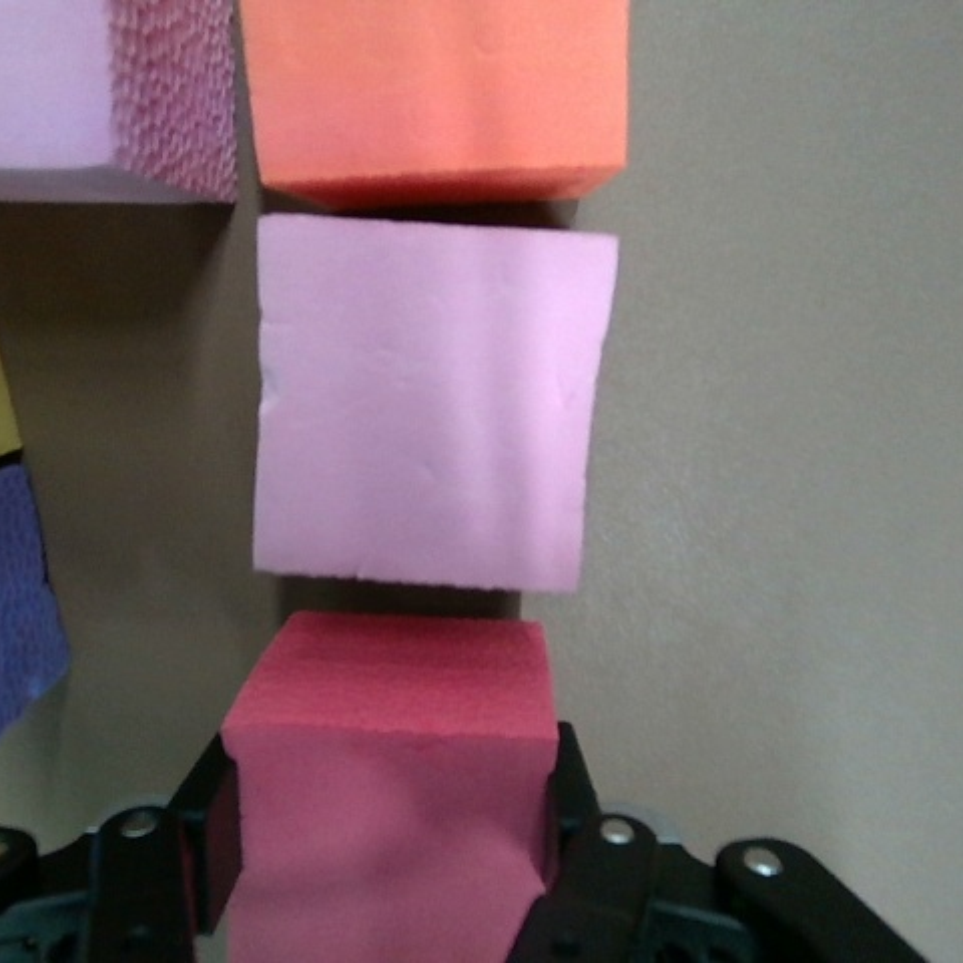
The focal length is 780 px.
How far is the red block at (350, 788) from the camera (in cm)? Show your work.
Real size ≈ 5.4 cm
Endpoints: (239, 788), (546, 788)
Size in the image = 546 - 239 = 307 px
Distance from the camera = focal length * real size / size in the image = 780 * 5.4 / 307 = 13.7 cm
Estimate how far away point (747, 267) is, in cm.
17.9
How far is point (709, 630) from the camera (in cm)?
20.2
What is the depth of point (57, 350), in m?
0.192
